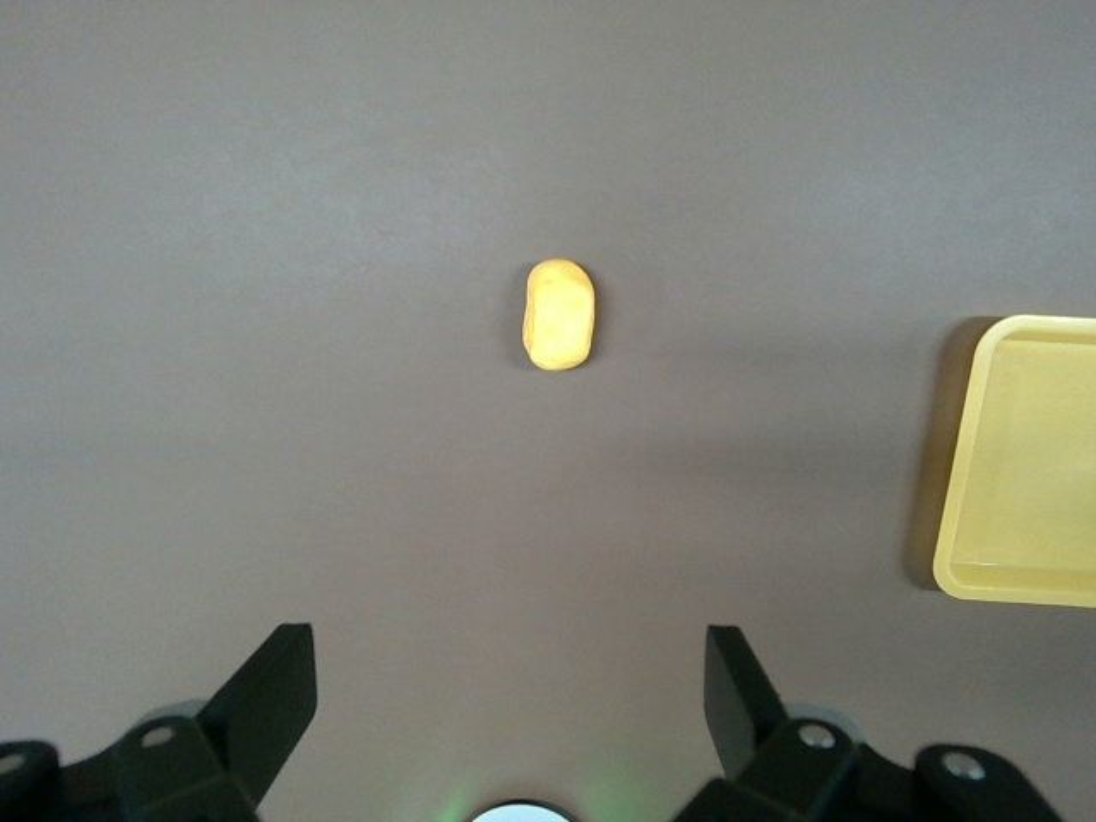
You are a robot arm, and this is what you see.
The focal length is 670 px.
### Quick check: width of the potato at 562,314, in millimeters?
roughly 59mm

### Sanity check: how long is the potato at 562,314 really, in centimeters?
roughly 9.4cm

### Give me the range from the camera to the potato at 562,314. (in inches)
roughly 21.2in

